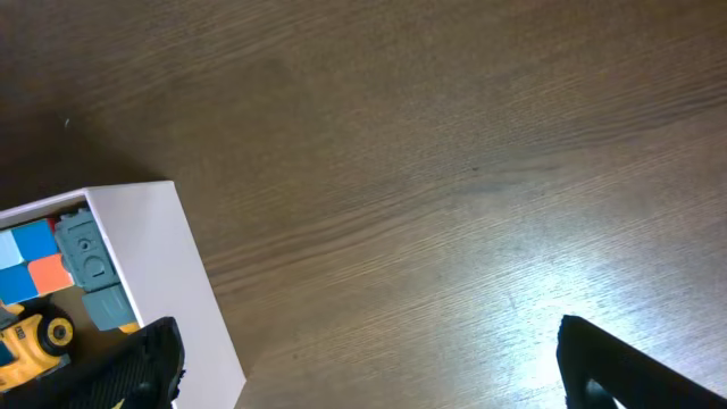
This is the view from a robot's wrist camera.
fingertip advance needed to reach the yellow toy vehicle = 5.3 inches.
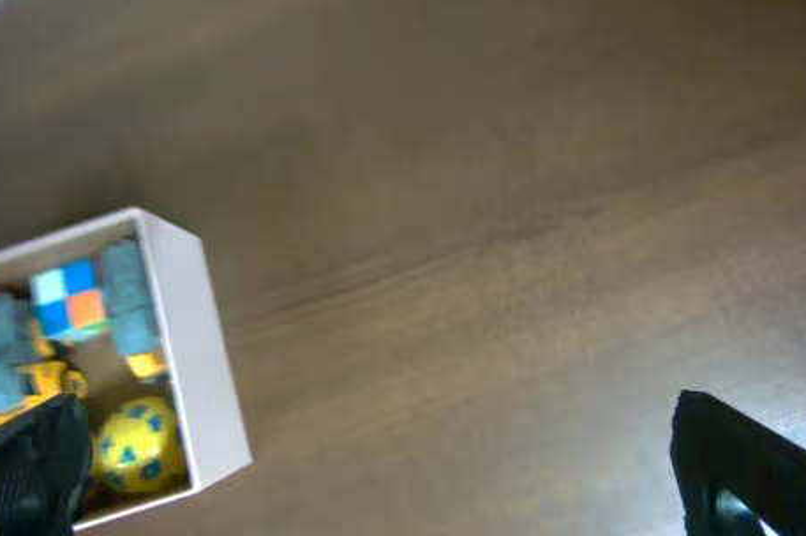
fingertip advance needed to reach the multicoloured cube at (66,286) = 11.6 inches.
